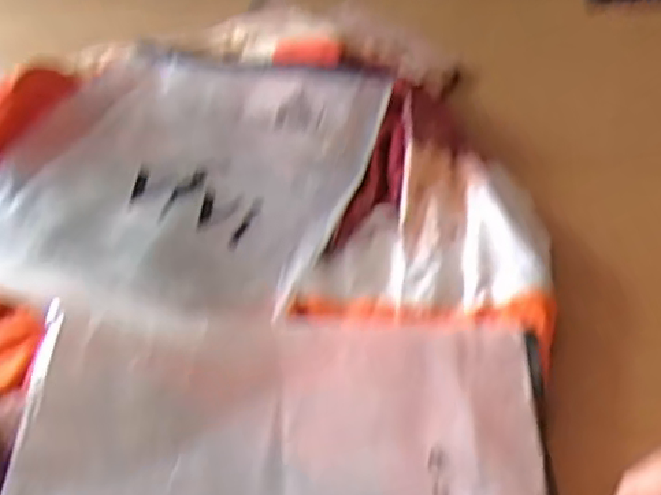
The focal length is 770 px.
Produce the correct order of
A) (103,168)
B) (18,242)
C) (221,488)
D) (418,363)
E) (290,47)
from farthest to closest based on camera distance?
(290,47), (103,168), (18,242), (418,363), (221,488)

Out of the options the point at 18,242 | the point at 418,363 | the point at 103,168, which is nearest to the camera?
the point at 418,363

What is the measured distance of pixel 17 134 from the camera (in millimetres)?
901

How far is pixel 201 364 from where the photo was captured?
2.101 feet

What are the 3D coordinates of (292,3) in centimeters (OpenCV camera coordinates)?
(-6.1, -38.9, 122.0)

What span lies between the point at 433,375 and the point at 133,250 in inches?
12.61

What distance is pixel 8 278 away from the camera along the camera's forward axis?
0.71m

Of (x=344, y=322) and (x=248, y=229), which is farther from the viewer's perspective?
(x=248, y=229)

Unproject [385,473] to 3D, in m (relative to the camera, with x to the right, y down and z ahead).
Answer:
(0.041, 0.171, 0.581)

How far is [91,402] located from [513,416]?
33.6cm

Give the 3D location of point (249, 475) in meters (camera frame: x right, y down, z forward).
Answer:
(-0.062, 0.175, 0.587)

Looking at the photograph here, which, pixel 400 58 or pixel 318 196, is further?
pixel 400 58

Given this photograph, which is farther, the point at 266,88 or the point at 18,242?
the point at 266,88

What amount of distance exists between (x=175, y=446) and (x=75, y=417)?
0.09 m

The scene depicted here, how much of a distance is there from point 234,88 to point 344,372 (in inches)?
17.41

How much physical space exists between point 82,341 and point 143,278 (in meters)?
0.08

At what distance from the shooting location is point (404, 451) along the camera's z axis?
587 millimetres

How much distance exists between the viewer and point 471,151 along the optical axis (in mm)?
825

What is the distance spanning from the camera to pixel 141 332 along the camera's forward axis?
647 mm

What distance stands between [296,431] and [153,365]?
13.1cm

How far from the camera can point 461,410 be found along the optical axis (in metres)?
0.60

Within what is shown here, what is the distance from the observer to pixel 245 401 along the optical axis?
625 millimetres

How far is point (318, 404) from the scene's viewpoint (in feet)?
2.05
